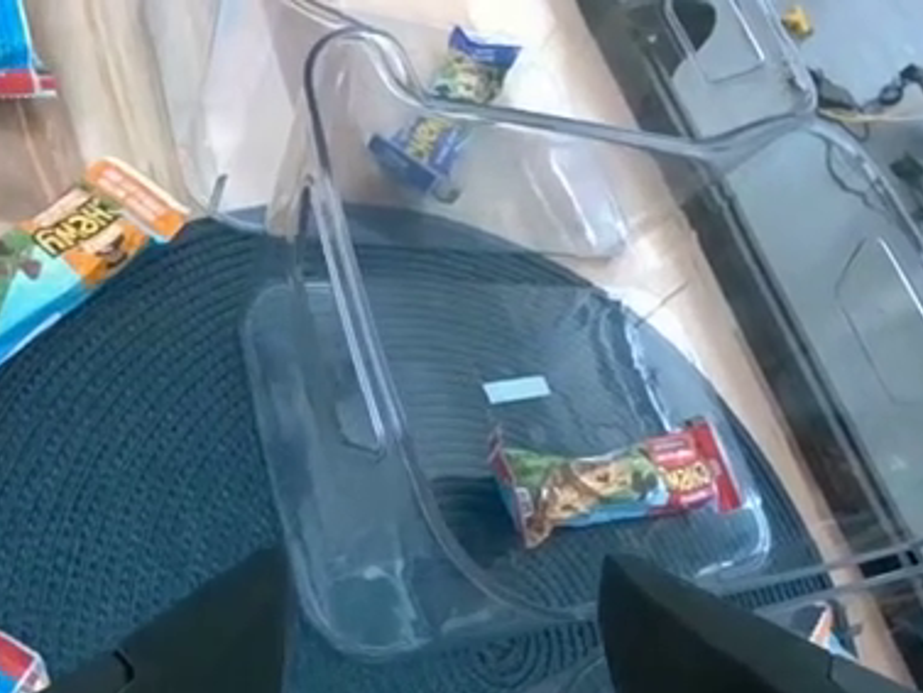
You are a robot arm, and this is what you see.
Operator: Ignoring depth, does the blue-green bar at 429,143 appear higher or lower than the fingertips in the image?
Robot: In the image, the blue-green bar at 429,143 appears higher than the fingertips.
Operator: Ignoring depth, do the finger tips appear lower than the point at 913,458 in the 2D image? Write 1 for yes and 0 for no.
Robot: 1.
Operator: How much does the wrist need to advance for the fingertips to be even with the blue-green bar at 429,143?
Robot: 22 cm ahead.
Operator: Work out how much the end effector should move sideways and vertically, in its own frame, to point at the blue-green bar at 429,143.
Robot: It's 1 cm right and 6 cm up in the gripper's frame.
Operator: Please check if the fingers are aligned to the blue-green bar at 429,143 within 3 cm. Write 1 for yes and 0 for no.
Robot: 0
